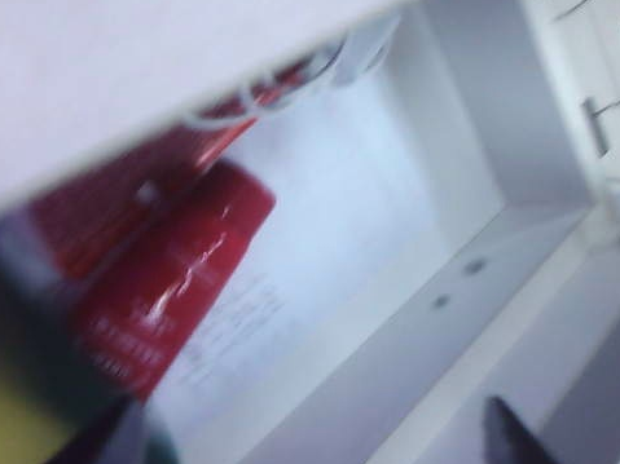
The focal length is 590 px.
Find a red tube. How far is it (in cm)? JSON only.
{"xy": [168, 279], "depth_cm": 22.4}
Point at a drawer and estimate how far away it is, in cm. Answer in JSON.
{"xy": [487, 284], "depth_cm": 31.7}
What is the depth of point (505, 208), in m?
0.381
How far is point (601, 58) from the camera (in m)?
0.615
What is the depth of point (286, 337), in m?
0.282
